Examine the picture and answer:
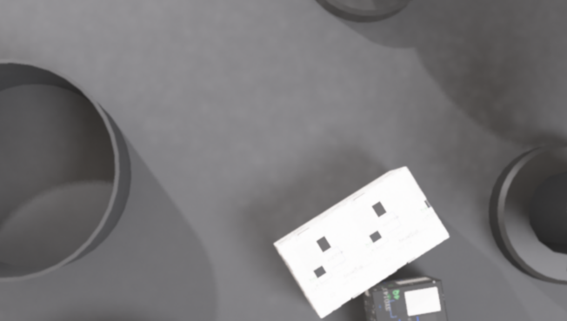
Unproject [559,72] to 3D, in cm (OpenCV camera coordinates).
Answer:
(25.2, -8.0, 77.7)

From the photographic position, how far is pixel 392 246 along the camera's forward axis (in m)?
0.681

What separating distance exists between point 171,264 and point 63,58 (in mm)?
205

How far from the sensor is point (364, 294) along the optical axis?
741mm

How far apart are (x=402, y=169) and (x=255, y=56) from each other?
0.573 feet

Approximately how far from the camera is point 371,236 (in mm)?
680

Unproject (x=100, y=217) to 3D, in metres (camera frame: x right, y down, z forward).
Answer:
(-0.159, 0.049, 0.743)

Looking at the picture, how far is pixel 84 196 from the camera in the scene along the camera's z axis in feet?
2.438

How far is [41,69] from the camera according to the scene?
2.178ft

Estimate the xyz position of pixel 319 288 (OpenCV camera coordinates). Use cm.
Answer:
(2.9, 10.1, 67.5)

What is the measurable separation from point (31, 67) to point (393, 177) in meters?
0.298

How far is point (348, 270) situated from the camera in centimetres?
67.8

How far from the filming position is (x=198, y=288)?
0.747 m

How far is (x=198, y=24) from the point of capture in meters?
0.762

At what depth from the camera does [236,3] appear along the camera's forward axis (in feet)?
2.510
